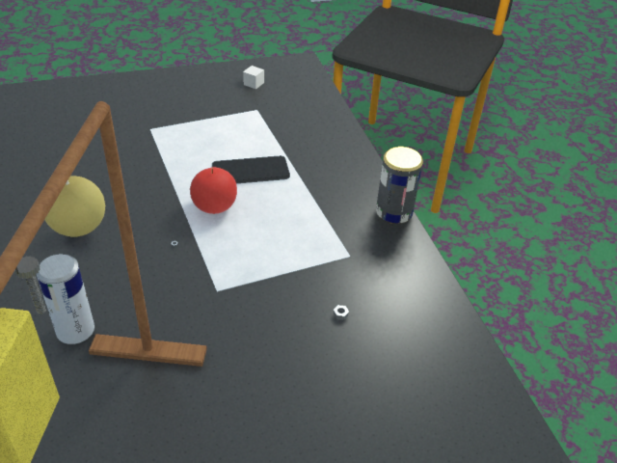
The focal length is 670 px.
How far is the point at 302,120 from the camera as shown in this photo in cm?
140.7

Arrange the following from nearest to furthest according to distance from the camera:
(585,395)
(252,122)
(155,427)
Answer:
(155,427)
(252,122)
(585,395)

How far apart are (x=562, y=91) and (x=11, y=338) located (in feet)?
8.98

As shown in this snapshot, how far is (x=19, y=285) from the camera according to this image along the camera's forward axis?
1.03m

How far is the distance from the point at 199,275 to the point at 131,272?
9.42 inches

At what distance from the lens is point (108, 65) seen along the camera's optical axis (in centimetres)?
280.1

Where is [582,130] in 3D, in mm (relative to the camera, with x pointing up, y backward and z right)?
(389, -2589, 1058)

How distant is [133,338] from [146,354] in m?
0.04

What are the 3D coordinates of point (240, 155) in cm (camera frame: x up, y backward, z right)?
(14.7, -130.2, -13.2)

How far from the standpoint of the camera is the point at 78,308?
912mm

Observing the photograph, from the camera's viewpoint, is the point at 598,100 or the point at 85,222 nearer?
the point at 85,222

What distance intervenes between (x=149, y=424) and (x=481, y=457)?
1.396 ft

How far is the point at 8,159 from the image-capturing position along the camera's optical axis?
1.26 meters

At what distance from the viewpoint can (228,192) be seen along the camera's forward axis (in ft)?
3.71

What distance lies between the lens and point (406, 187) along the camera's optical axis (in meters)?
1.12

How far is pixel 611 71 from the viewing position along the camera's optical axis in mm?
2950

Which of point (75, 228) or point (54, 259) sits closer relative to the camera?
point (75, 228)
